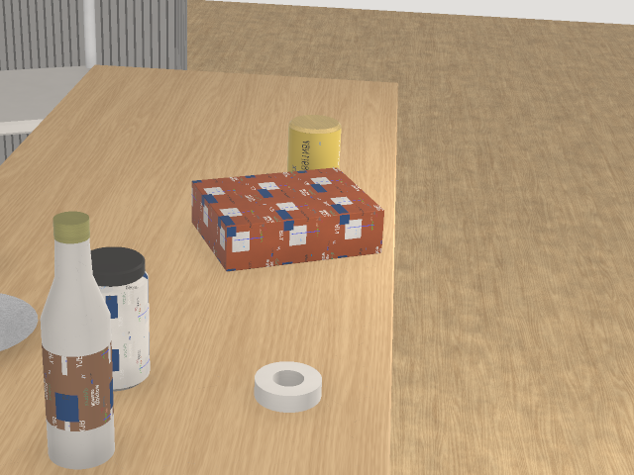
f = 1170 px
Is it the bottle near (76, 353) or the box near (285, 218) that's closer to the camera? Answer in a sentence. -> From the camera's viewpoint, the closer of the bottle near (76, 353) and the box near (285, 218) is the bottle.
I'd like the distance from the camera to pixel (235, 163). Answer in a sentence. -> The camera depth at pixel (235, 163) is 1.79 m.
At what distance from the camera does pixel (481, 322) appear? Answer in a sentence. -> The distance between the camera and pixel (481, 322) comes out to 2.76 m.
What distance is pixel (298, 225) from the camera at? Answer in a sentence. -> The camera is separated from pixel (298, 225) by 1.44 m.
Which is further into the scene, pixel (214, 224) or pixel (275, 381)? Answer in a sentence. -> Checking pixel (214, 224) against pixel (275, 381), the farther from the camera turns out to be pixel (214, 224).
